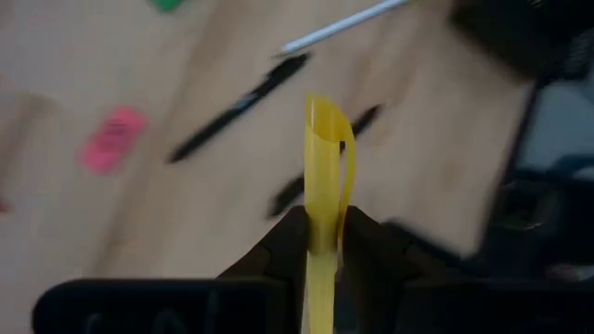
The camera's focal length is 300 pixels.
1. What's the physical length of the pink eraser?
Estimated 5.3 cm.
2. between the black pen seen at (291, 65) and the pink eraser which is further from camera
Looks like the black pen.
